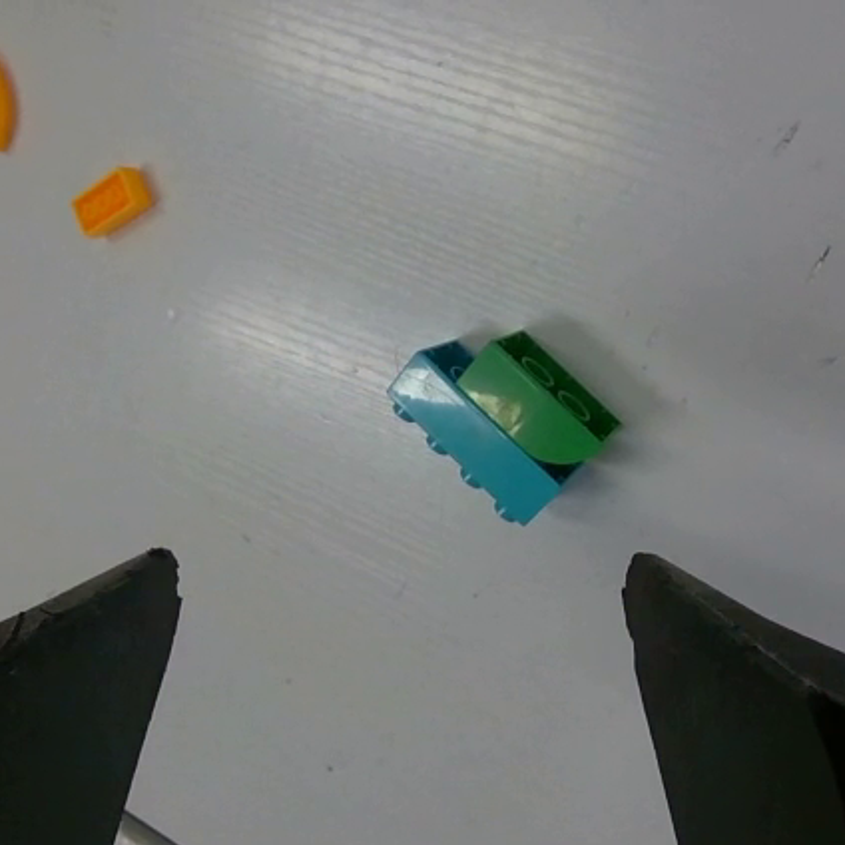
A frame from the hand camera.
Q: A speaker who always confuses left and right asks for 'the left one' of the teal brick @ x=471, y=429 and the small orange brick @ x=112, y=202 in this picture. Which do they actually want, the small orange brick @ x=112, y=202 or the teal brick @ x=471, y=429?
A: the teal brick
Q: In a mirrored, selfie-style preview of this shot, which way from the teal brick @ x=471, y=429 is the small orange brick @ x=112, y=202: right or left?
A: right
